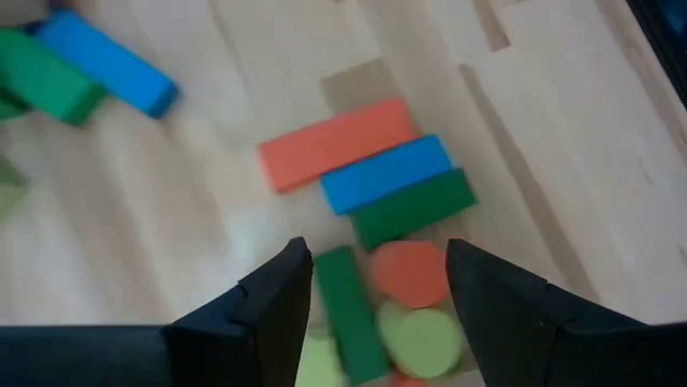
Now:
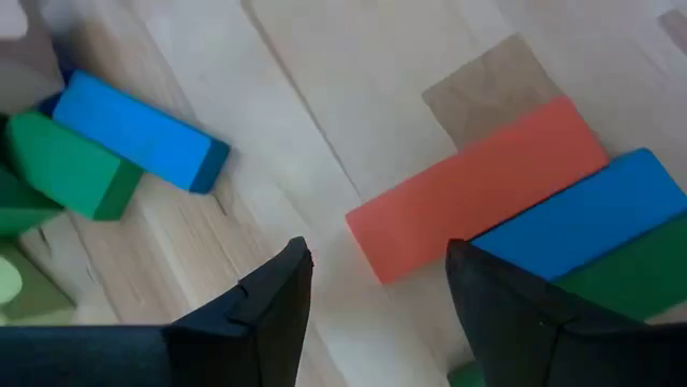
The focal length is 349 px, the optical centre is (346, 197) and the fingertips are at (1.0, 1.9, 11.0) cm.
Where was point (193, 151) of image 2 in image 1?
[152, 85]
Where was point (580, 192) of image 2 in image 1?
[396, 153]
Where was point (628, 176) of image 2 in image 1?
[422, 147]
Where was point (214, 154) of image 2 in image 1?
[168, 91]
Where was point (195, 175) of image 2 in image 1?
[152, 103]
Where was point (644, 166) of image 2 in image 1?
[432, 143]
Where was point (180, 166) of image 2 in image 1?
[141, 94]
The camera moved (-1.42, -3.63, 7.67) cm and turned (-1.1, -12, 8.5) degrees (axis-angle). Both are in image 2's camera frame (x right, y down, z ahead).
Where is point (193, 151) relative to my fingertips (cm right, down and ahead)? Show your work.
In image 1: (152, 85)
Lens distortion: small
Without the rotation = (152, 85) rotated by (1.1, 12, -8.5) degrees = (225, 110)
Disparity in y = 110 - 151 = -41 px
Pixels from centre = 110 - 197 = -87 px
Depth = (focal length * move down - pixels from centre * move ahead) / disparity = (349 * (-3.63) - (-87) * 7.67) / (-41) = (-1266.87 - (-667.29)) / (-41) = -599.58 / (-41) = 14.6 cm
Right of the camera = (x - centre x) * depth / focal length = (193 - 346) * 14.6 / 349 = -6.4 cm
Down from the camera = (y - centre y) * depth / focal length = (151 - 197) * 14.6 / 349 = -1.9 cm
From the fingertips = (right, down, depth) - fingertips = (-6.4, -1.9, 14.6) - (1.0, 1.9, 11.0) = (-7.4, -3.8, 3.6) cm
Would the fingertips close on that exact spot? no
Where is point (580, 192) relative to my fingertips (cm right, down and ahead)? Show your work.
In image 1: (396, 153)
Lens distortion: small
Without the rotation = (396, 153) rotated by (1.1, 12, -8.5) degrees = (466, 131)
Disparity in x = 466 - 580 = -114 px
Pixels from centre = 466 - 346 = 120 px
Depth = (focal length * move right - pixels from centre * move ahead) / disparity = (349 * (-1.42) - 120 * 7.67) / (-114) = (-495.58 - 920.4) / (-114) = -1415.98 / (-114) = 12.4 cm
Right of the camera = (x - centre x) * depth / focal length = (580 - 346) * 12.4 / 349 = 8.3 cm
Down from the camera = (y - centre y) * depth / focal length = (192 - 197) * 12.4 / 349 = -0.2 cm
From the fingertips = (right, down, depth) - fingertips = (8.3, -0.2, 12.4) - (1.0, 1.9, 11.0) = (7.3, -2.1, 1.4) cm
Would the fingertips close on that exact spot? no
